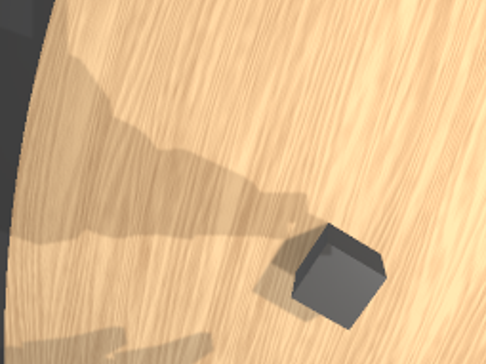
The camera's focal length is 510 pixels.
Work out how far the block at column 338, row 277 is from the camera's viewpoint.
20.9 centimetres

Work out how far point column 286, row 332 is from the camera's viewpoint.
25.1 centimetres

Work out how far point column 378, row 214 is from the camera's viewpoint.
23.0 centimetres

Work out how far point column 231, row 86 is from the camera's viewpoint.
23.0 centimetres

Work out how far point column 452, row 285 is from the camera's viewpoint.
23.1 centimetres

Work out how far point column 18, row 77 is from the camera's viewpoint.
25.0 centimetres

